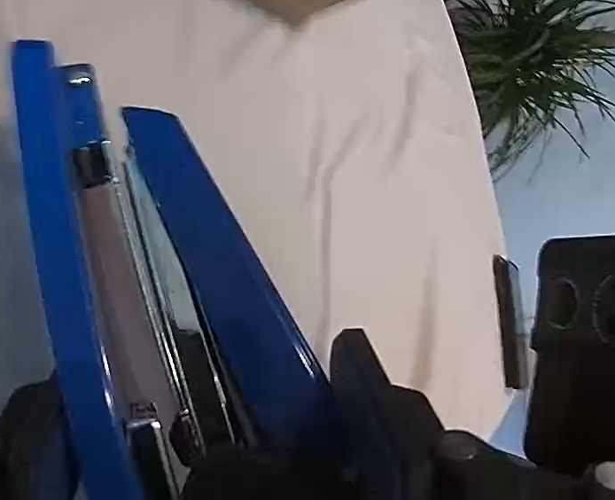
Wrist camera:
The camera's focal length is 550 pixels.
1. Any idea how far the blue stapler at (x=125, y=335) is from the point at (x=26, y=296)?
approximately 51 mm
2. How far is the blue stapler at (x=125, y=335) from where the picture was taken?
approximately 112 mm
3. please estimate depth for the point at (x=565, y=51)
approximately 1204 mm
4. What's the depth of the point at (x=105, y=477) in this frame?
approximately 93 mm
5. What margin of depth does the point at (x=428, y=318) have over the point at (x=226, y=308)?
approximately 297 mm
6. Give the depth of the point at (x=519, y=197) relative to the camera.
approximately 1585 mm
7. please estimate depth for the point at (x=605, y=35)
approximately 1239 mm
